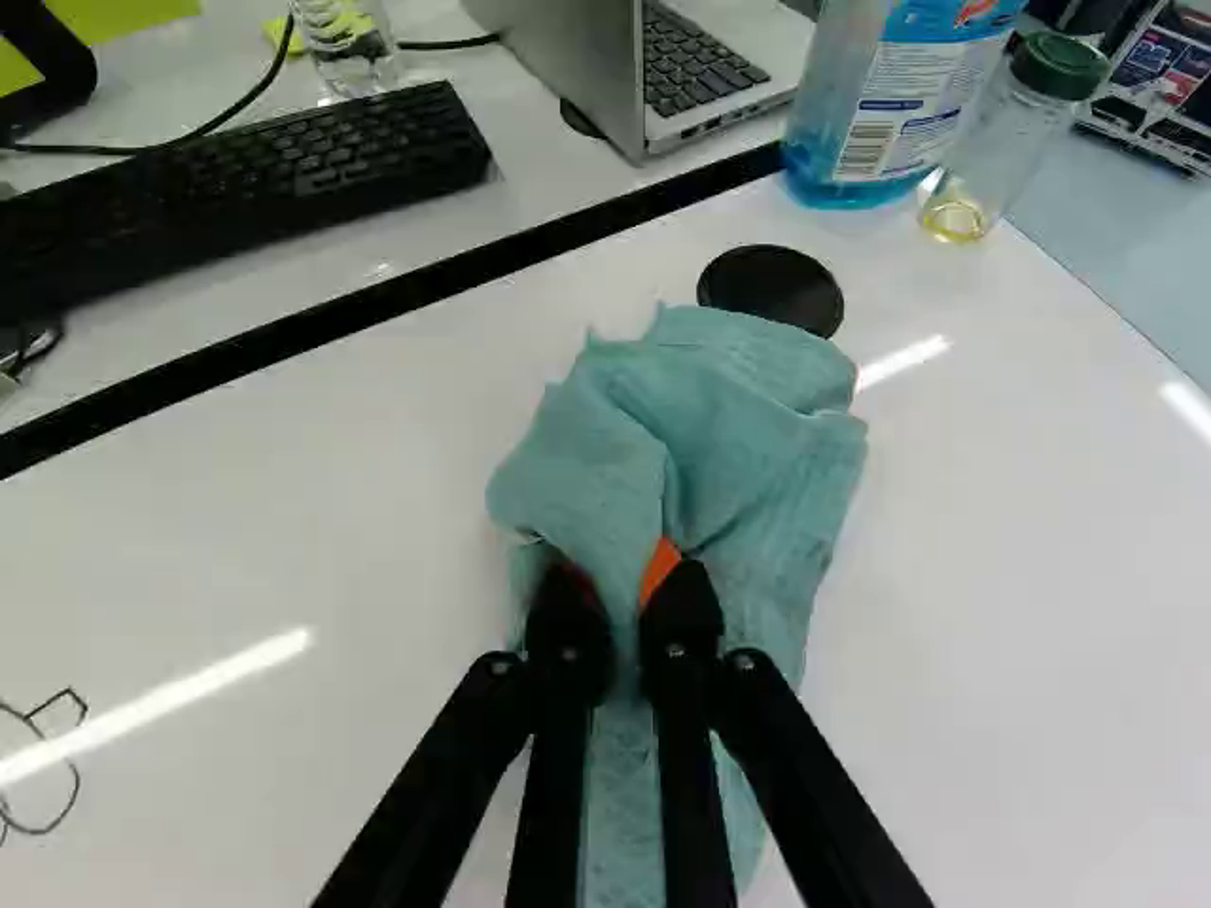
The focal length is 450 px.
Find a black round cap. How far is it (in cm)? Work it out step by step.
Position in the image: (771, 286)
Edges: (705, 266), (843, 302)
Span in pixels = √((843 − 705)² + (302 − 266)²) = 143 px
True span ≈ 8.9 cm
Depth = focal length × true span ÷ span in pixels = 450 × 8.9 ÷ 143 = 28.0 cm
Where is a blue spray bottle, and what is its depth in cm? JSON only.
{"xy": [899, 93], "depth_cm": 24.7}
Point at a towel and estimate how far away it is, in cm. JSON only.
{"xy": [729, 445], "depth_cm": 15.9}
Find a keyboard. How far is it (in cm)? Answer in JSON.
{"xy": [248, 188], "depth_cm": 28.1}
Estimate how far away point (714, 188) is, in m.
0.331
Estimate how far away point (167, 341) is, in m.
0.268
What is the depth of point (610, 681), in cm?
12.3
